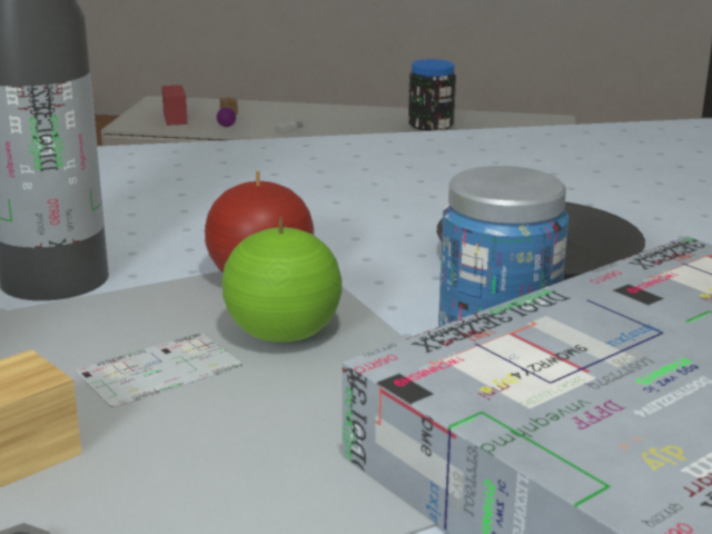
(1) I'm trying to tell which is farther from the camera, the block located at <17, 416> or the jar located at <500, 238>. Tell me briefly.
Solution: It's the jar.
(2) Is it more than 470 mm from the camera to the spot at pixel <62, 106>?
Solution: yes
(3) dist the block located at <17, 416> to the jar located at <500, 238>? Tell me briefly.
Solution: ~283 mm
